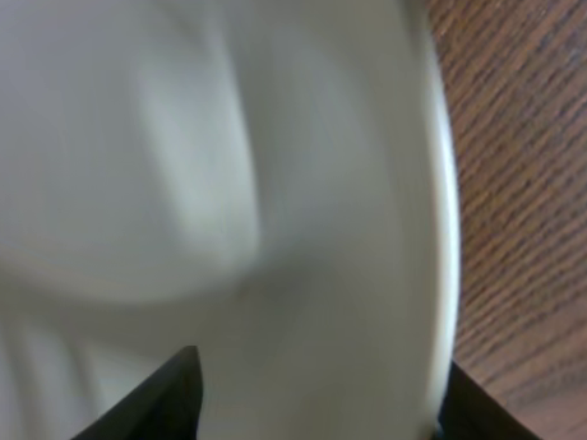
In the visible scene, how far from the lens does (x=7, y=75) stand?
11.0cm

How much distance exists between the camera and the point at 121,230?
0.395 feet

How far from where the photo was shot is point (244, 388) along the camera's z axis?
12.9 centimetres

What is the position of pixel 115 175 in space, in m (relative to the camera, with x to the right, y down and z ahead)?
(-0.049, -0.012, 0.114)

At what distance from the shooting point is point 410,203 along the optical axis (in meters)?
0.093

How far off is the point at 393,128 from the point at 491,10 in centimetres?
2.8

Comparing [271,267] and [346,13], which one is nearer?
[346,13]

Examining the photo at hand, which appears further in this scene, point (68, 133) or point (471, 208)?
point (68, 133)

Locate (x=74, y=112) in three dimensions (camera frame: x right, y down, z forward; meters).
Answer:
(-0.058, -0.028, 0.109)

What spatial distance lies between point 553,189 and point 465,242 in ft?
0.067

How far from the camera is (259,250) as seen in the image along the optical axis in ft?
0.359

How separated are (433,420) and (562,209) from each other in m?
0.050

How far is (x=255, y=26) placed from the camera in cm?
8.7

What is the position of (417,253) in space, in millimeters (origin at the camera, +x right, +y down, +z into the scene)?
(29, 8, 96)

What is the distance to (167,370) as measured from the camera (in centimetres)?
8.0

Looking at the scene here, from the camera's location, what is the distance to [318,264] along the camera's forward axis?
0.105 meters

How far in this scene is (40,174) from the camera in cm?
12.1

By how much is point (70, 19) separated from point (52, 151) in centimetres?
3.7

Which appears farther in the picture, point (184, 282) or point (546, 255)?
point (184, 282)

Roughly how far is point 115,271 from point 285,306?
54 millimetres

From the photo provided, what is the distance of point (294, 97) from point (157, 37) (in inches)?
1.36
